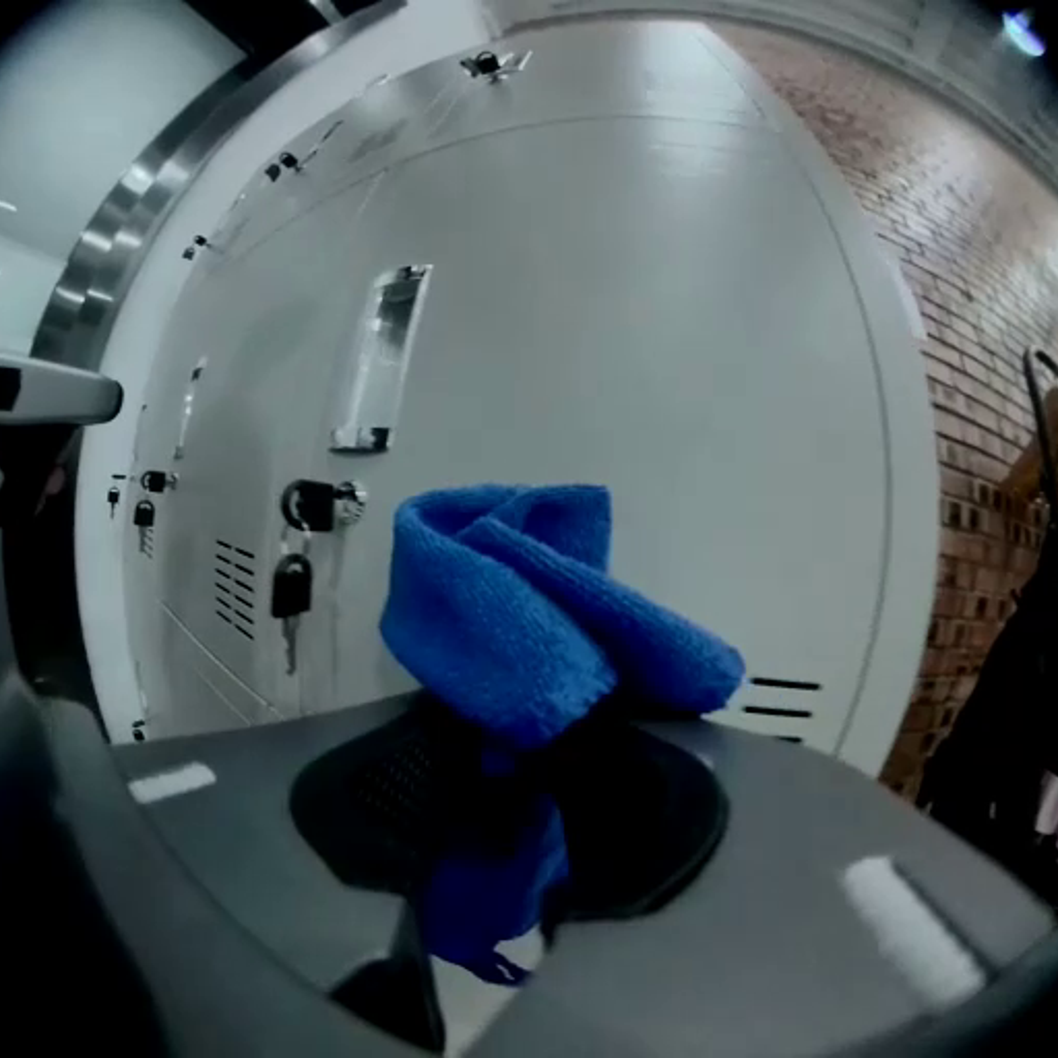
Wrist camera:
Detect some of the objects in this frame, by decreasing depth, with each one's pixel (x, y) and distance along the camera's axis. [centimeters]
- key: [292, 577]; 11.8 cm
- key: [308, 505]; 11.4 cm

